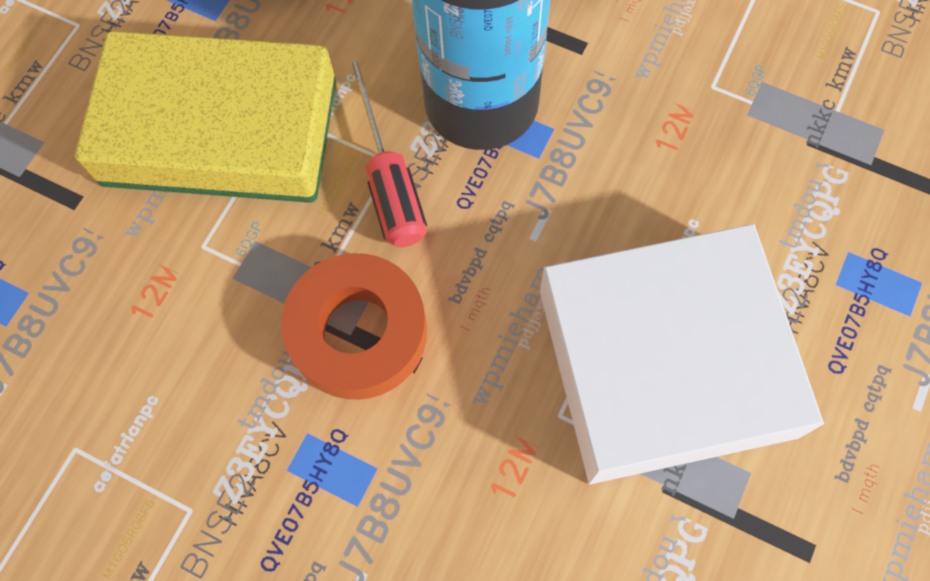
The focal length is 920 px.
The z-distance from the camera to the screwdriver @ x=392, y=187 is 44.0 centimeters.
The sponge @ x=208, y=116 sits 44.4 centimeters from the camera.
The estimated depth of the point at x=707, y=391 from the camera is 38.9 centimeters.
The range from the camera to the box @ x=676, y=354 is 39.5 centimeters.
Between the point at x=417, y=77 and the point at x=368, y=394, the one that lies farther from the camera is the point at x=417, y=77.
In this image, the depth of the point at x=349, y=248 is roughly 45.3 centimeters.
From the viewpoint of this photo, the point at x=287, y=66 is 45.2 centimeters away.
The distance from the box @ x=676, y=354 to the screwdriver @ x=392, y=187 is 15.4 centimeters.
